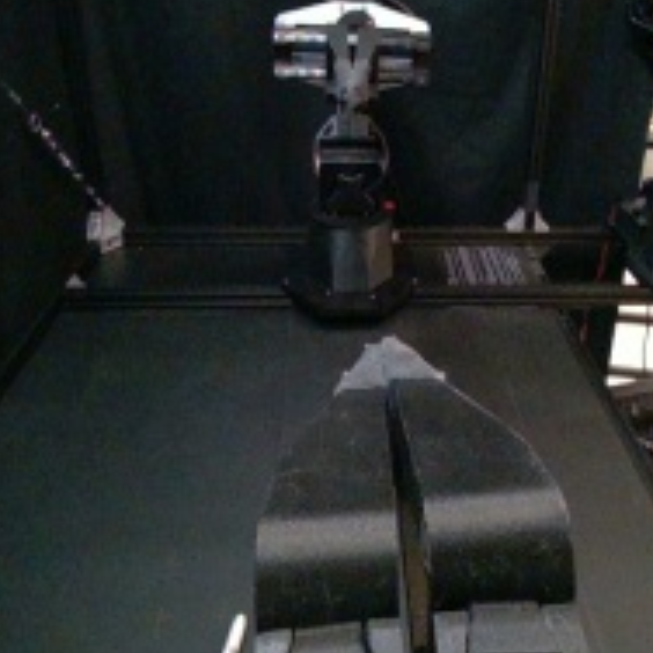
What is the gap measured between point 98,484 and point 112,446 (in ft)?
0.141

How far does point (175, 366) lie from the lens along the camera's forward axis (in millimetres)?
688

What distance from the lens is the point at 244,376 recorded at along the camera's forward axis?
2.202 ft

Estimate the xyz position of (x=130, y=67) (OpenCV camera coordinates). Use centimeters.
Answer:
(-31.0, -30.8, 86.6)

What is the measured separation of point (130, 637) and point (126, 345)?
33.9cm

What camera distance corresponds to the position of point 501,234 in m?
0.916

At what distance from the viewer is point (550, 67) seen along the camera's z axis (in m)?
0.815

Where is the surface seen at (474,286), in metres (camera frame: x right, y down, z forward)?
(0.221, -0.045, 0.799)

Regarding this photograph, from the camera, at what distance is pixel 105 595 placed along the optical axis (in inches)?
18.49

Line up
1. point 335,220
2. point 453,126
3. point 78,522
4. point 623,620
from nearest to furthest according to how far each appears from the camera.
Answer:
point 623,620, point 78,522, point 335,220, point 453,126

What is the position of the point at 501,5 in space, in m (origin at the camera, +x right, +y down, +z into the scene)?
(0.269, -0.370, 0.797)

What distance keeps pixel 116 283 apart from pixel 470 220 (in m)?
0.582

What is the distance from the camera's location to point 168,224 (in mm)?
962

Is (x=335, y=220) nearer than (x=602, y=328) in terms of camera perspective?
Yes

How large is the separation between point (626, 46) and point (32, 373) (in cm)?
92.4

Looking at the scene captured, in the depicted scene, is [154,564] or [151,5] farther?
[151,5]

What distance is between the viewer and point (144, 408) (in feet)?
2.086

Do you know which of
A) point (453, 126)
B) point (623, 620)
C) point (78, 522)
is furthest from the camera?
point (453, 126)

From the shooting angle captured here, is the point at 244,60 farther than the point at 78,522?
Yes

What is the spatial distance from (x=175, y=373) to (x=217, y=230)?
0.996 feet

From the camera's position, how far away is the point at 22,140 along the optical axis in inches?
28.81

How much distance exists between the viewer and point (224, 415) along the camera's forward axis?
0.626 metres

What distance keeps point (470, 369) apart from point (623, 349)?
0.593 m
